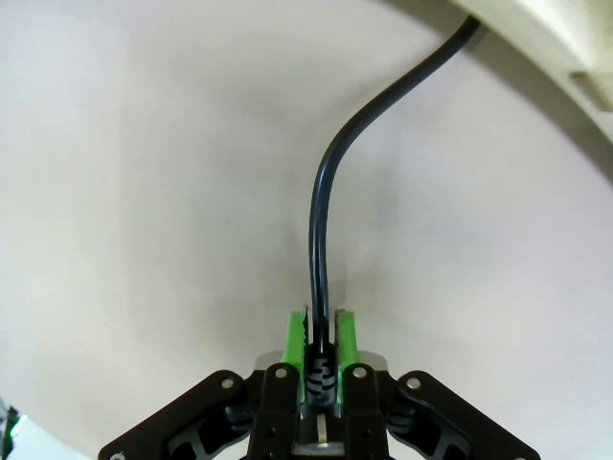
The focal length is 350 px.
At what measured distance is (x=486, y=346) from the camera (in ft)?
0.583

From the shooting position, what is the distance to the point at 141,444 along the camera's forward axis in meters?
0.076

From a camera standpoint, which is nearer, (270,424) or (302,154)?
(270,424)

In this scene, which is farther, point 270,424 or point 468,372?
point 468,372

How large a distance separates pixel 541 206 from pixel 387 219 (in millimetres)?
86

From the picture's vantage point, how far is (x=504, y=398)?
0.191 m

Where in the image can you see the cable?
(325, 201)

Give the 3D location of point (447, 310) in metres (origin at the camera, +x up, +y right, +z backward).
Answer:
(-0.038, 0.074, -0.171)

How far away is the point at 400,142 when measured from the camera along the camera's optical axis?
0.147 metres

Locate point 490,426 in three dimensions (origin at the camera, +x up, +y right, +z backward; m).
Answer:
(-0.051, 0.049, -0.074)

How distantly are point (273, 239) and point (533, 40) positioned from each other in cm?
13.4

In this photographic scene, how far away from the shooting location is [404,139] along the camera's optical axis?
0.480 feet

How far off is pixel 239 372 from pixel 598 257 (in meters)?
0.229

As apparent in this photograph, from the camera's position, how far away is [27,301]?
0.587ft

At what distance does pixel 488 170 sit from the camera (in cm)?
14.9

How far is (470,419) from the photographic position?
0.079 meters

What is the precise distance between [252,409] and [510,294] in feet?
0.487
